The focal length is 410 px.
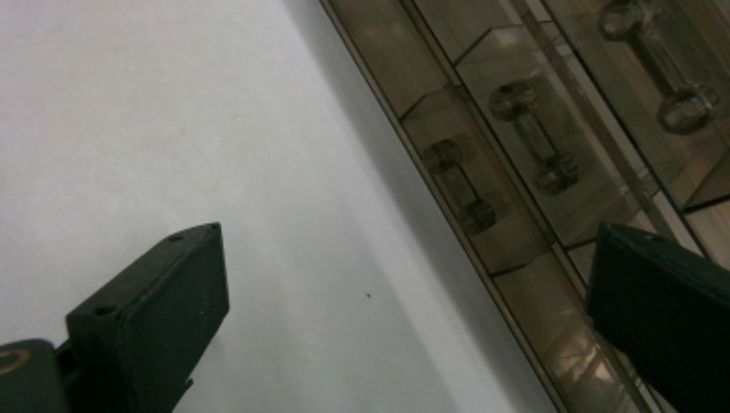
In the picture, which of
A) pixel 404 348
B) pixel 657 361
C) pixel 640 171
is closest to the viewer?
pixel 657 361

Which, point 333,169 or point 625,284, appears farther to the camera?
point 333,169

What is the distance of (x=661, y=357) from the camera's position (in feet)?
0.221

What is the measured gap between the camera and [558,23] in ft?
0.357

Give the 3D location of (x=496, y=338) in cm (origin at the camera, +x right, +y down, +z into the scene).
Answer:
(4.9, 4.9, 15.0)

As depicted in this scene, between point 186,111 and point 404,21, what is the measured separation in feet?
0.263

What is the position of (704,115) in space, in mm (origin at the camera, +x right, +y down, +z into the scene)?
(75, -20, 89)

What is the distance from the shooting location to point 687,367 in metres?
0.062

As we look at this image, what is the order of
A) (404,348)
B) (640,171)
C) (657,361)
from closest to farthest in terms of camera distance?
(657,361) < (640,171) < (404,348)

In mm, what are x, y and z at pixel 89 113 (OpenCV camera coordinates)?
(-76, -26, 113)

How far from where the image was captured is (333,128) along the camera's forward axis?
0.151 m

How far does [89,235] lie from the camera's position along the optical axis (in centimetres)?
10.2

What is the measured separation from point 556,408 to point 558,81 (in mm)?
119

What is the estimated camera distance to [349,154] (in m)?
0.150

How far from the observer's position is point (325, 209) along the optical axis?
137 millimetres

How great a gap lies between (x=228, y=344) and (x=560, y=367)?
0.116 metres

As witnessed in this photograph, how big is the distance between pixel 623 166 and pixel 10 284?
0.501 ft

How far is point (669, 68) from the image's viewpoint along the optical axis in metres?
0.090

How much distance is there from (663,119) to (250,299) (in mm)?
115

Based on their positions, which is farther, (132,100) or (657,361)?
(132,100)

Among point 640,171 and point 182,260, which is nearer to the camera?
point 182,260

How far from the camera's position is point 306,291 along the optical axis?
123 millimetres
